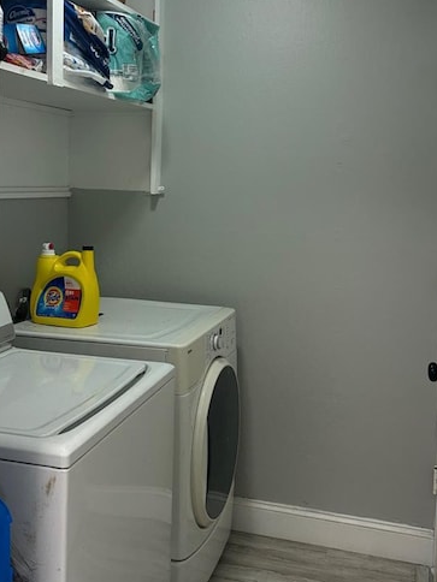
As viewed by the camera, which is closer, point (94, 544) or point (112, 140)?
point (94, 544)

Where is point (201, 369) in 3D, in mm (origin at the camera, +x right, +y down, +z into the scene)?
(-57, 251, 2267)

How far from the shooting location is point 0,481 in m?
1.39

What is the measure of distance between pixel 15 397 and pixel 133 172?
4.44 ft

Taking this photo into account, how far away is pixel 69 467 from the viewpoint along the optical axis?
1365 millimetres

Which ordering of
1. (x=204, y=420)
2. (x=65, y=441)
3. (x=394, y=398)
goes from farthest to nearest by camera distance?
(x=394, y=398), (x=204, y=420), (x=65, y=441)

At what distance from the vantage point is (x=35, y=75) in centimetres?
183

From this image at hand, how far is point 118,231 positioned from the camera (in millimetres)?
2926

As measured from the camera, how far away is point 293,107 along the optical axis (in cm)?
266

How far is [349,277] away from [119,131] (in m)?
1.10

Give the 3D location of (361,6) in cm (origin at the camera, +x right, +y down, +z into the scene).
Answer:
(55, -109, 253)

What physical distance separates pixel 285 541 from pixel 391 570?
16.2 inches

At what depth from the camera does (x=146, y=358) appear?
6.90ft

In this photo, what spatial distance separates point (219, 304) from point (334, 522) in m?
0.96

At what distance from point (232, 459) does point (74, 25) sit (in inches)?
65.8

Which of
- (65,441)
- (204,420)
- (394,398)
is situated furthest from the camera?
(394,398)

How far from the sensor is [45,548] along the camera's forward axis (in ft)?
4.52

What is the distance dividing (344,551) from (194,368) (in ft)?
3.78

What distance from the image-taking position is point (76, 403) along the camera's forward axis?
161cm

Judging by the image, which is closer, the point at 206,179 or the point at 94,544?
the point at 94,544

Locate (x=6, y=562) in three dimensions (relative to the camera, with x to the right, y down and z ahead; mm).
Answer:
(-389, 492, 1298)

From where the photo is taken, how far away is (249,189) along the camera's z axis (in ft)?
9.04

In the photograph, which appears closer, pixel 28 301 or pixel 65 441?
pixel 65 441
